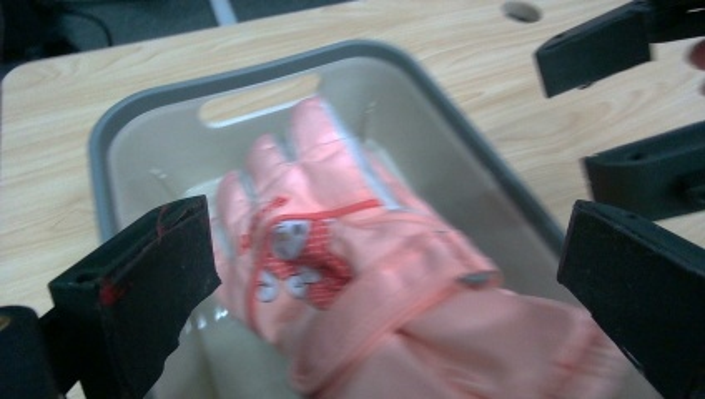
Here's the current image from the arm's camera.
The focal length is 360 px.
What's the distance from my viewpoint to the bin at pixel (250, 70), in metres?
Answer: 0.219
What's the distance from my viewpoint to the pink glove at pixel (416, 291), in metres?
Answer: 0.110
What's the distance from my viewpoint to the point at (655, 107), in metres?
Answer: 0.364
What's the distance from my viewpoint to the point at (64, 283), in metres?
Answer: 0.054
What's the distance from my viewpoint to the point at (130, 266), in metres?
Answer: 0.061
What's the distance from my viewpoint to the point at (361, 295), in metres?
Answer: 0.117
